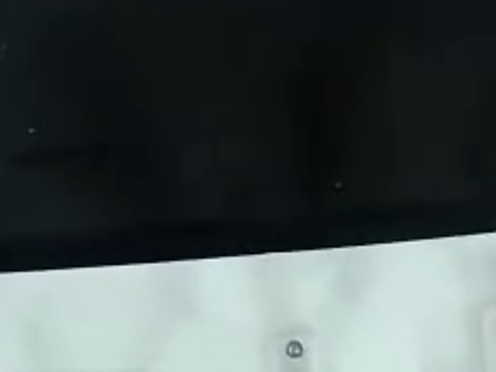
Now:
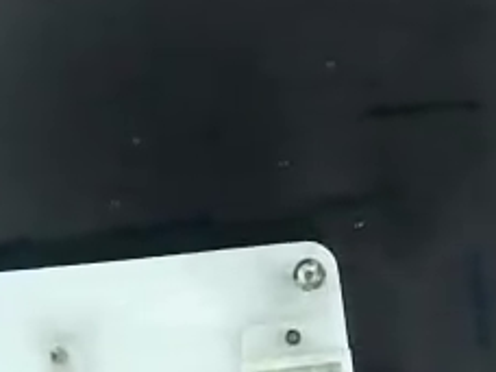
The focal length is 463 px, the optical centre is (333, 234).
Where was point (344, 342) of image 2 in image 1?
out of view
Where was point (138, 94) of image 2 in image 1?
[351, 77]
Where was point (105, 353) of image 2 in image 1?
[345, 341]
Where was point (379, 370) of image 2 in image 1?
out of view
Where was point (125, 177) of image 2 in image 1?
[349, 161]
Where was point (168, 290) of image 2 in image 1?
[412, 275]
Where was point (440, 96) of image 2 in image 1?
out of view
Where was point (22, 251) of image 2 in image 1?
[226, 235]
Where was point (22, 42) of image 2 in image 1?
[190, 2]
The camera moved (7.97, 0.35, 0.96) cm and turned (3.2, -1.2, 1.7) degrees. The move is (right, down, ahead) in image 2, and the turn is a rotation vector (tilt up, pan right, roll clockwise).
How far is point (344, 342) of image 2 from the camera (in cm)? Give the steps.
In image 1: out of view, so can't triangulate
Depth ~ 13.7 cm
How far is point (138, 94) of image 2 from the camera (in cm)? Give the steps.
In image 1: (351, 77)
Lens distortion: too large to triangulate
Depth ~ 15.3 cm
